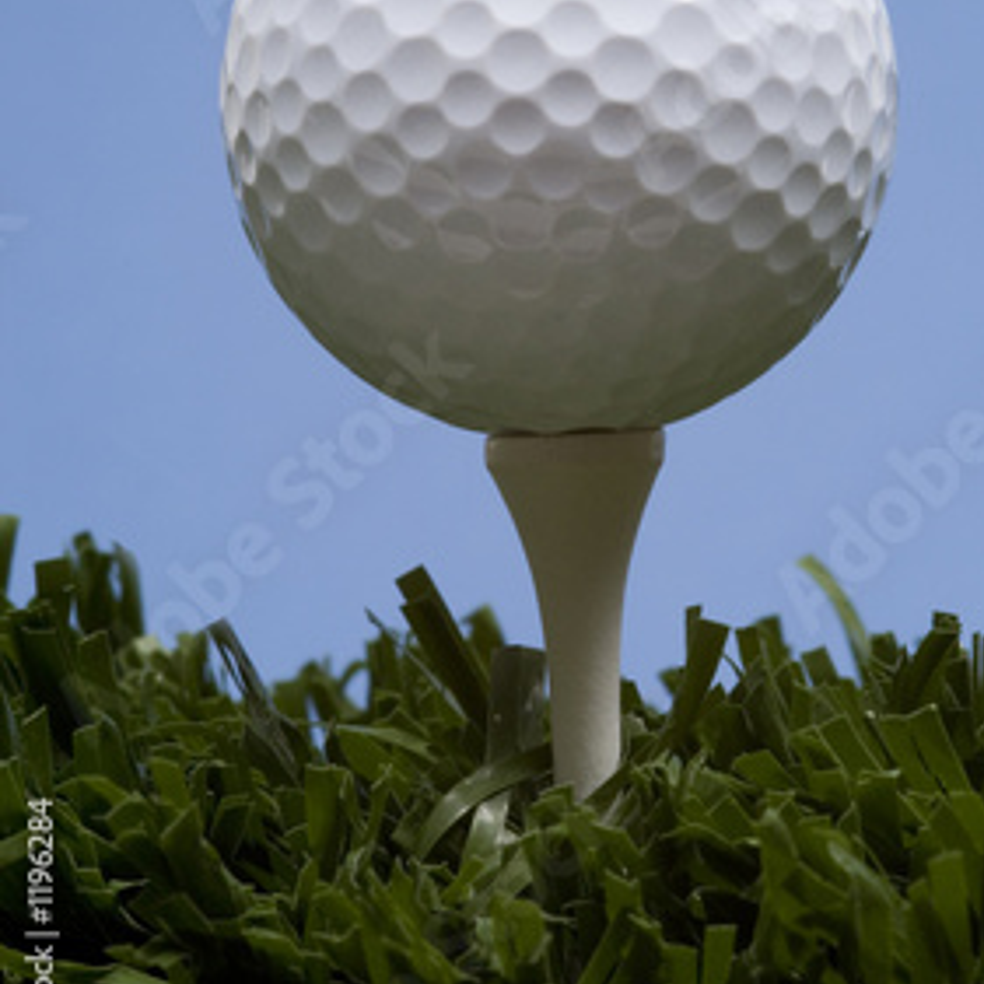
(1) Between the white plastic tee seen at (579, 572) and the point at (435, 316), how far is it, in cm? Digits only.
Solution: 2.1
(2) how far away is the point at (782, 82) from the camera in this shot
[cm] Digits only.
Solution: 19.9
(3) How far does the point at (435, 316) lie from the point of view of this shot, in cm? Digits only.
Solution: 19.8
